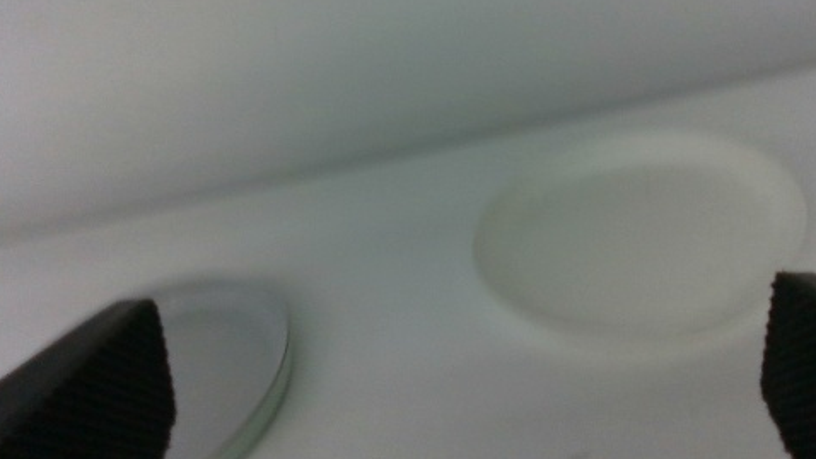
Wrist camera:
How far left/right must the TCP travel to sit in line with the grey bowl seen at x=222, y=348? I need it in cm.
13.3 to the left

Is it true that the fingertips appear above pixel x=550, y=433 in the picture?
yes

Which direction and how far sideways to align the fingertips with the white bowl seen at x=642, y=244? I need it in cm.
11.4 to the right

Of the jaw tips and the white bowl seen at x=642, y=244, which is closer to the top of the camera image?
the white bowl seen at x=642, y=244

